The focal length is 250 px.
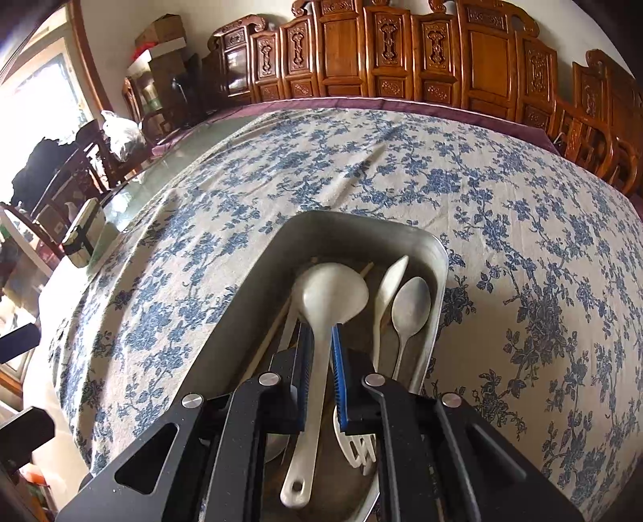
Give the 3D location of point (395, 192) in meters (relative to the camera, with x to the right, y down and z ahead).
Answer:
(0.090, -0.093, 0.275)

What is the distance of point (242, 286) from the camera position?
15.6 centimetres

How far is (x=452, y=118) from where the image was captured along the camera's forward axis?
2.284ft

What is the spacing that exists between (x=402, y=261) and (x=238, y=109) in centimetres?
152.5

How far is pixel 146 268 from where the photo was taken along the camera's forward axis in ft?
0.89

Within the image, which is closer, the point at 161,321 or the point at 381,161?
the point at 161,321

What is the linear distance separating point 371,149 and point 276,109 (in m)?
0.94

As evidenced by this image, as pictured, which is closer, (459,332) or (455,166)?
(459,332)

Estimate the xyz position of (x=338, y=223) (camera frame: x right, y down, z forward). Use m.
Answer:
(0.015, -0.037, 0.189)

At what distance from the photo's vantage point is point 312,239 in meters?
0.20

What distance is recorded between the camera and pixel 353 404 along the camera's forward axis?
0.230 ft

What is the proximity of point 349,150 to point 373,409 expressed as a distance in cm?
37.6

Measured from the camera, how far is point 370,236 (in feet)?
0.61

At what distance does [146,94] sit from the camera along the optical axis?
41.86 inches

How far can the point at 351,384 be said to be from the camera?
0.08 metres

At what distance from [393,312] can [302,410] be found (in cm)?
12.0

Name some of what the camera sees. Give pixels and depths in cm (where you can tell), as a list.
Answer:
- small box (82, 233)
- metal tray (257, 289): 17.0 cm
- white fork (357, 446)
- large white ladle spoon (333, 292): 16.2 cm

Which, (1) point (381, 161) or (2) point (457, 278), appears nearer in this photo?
(2) point (457, 278)
